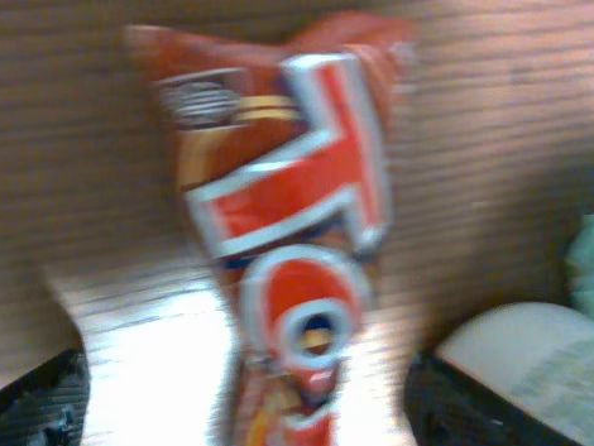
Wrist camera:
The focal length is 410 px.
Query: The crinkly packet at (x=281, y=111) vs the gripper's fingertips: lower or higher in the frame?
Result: Higher
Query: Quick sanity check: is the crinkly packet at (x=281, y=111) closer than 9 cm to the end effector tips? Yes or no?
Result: Yes
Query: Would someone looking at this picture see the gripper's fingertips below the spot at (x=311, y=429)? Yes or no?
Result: No
